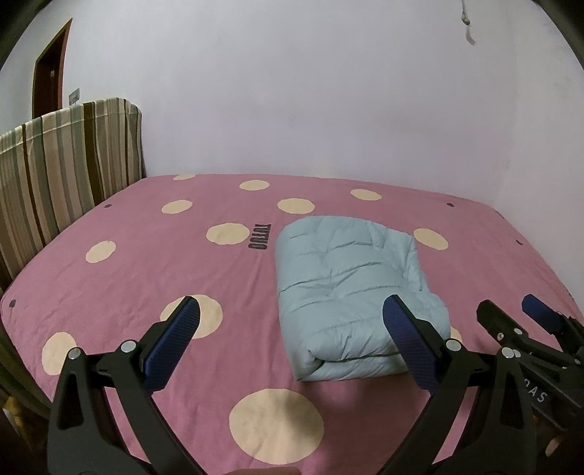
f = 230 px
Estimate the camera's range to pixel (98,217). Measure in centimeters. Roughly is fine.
61 cm

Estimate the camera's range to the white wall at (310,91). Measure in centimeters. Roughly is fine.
75 cm

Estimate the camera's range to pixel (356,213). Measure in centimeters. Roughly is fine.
64 cm

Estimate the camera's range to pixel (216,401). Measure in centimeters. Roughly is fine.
21 cm

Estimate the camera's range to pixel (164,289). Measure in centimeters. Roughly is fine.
36 cm

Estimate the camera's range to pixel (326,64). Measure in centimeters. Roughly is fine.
68 cm

